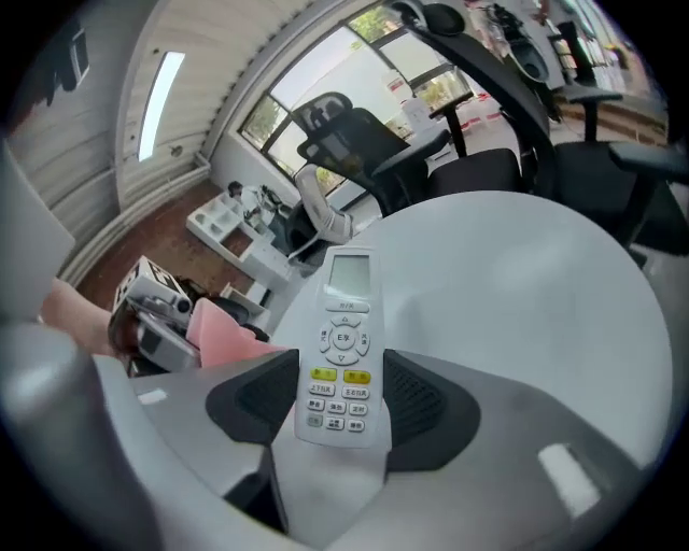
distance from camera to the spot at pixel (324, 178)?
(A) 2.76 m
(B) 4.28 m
A

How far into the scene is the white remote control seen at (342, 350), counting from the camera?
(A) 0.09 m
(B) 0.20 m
A

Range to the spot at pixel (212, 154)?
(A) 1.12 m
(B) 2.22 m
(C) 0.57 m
B

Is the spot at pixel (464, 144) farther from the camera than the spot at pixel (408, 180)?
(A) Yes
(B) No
A

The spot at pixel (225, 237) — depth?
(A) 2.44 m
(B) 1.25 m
A

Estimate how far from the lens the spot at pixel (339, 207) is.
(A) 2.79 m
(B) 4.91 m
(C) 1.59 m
A

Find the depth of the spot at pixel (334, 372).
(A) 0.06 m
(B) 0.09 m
B

